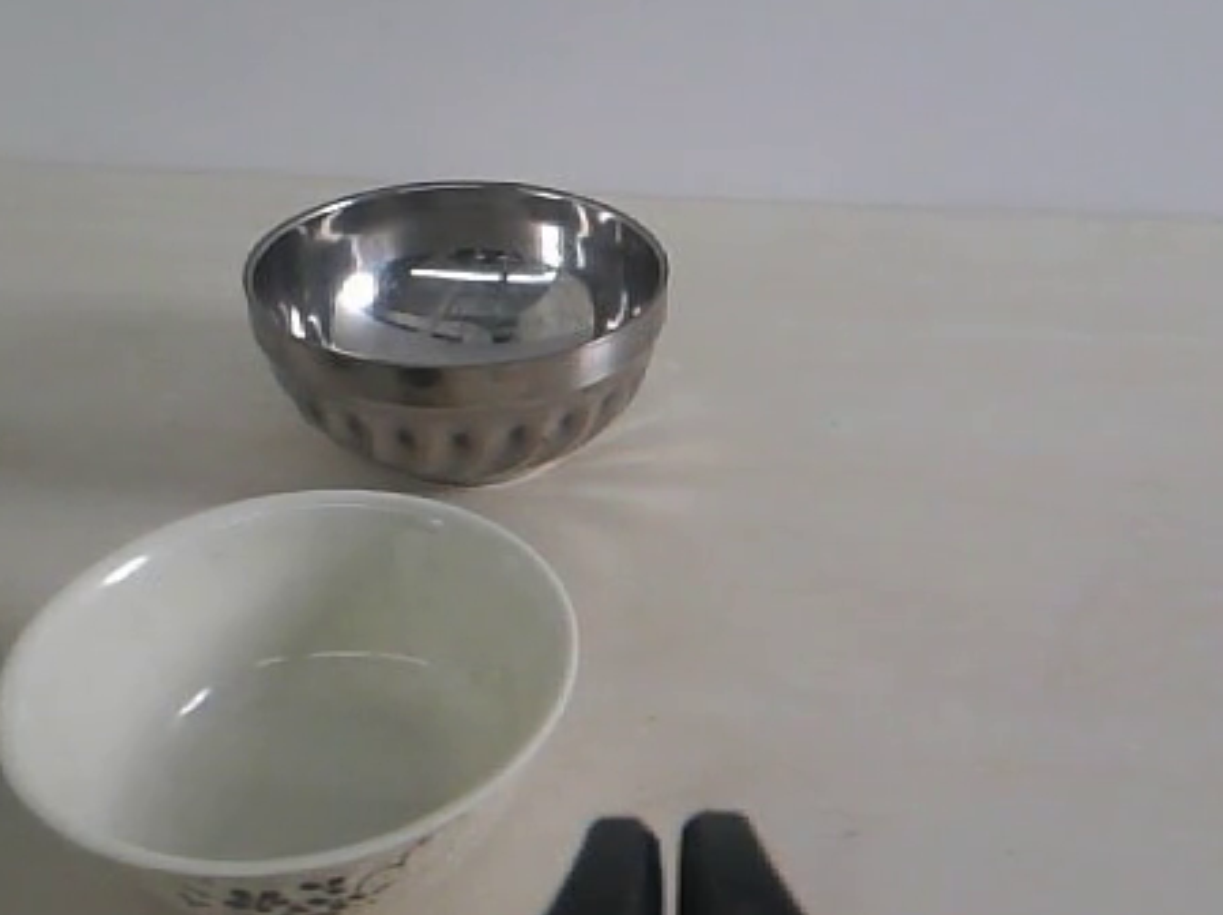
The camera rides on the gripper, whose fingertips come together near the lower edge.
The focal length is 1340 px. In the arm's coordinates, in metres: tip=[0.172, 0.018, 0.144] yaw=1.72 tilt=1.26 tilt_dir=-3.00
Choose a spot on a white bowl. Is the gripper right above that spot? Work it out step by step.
White bowl: at (290, 693)
Where the gripper would land: below the image
Gap right in the image ≈ -0.100 m
Gap up in the image ≈ 0.191 m
Image right, in the arm's axes = (cos(yaw), sin(yaw)) = (cos(1.72), sin(1.72)) = (-0.149, 0.989)
Image up, in the arm's axes = (-sin(yaw), cos(yaw)) = (-0.989, -0.149)
Move = gap right × image right + gap up × image up = -0.100 × (-0.149, 0.989) + 0.191 × (-0.989, -0.149) = (-0.174, -0.127) m
Target = tip + move = (0.172, 0.018) + (-0.174, -0.127) = (-0.002, -0.109) m
Distance to move = √((-0.174)² + (-0.127)²) = 0.215 m
Lined up (within 0.02 m)? 0.215 ≥ 0.02, so no
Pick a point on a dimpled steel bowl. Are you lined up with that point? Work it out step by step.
Dimpled steel bowl: at (458, 322)
Where the gripper would land: below the image
Gap right in the image ≈ -0.072 m
Gap up in the image ≈ 0.352 m
Image right, in the arm's axes = (cos(yaw), sin(yaw)) = (cos(1.72), sin(1.72)) = (-0.149, 0.989)
Image up, in the arm's axes = (-sin(yaw), cos(yaw)) = (-0.989, -0.149)
Move = gap right × image right + gap up × image up = -0.072 × (-0.149, 0.989) + 0.352 × (-0.989, -0.149) = (-0.337, -0.124) m
Target = tip + move = (0.172, 0.018) + (-0.337, -0.124) = (-0.165, -0.106) m
Distance to move = √((-0.337)² + (-0.124)²) = 0.359 m
Lined up (within 0.02 m)? 0.359 ≥ 0.02, so no
